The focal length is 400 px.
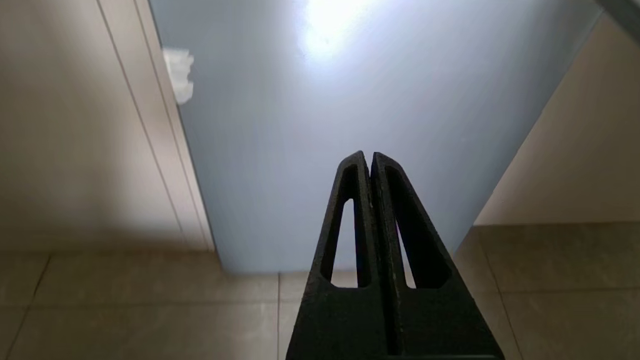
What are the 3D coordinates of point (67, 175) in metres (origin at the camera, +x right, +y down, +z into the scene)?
(-0.529, -0.009, 0.862)

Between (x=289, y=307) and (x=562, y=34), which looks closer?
(x=562, y=34)

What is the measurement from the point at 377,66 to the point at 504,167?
374mm

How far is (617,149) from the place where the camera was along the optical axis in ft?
2.949

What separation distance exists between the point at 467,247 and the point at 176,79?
0.934m

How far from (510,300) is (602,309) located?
0.260 meters

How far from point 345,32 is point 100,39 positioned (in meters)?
0.381

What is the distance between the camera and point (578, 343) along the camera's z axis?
1.011 meters

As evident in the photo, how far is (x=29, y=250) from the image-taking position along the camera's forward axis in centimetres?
107.3

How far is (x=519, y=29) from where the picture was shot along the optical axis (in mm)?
563

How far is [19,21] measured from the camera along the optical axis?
23.64 inches

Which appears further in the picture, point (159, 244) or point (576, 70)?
point (159, 244)

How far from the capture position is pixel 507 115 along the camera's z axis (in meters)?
0.687

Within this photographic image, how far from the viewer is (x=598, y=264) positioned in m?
1.163

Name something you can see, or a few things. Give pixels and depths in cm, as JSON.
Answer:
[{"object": "tiled floor", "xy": [590, 277], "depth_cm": 113.9}]

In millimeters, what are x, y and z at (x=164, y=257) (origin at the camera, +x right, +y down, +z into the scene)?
(-419, 209, 1100)

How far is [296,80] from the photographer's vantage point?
0.607m
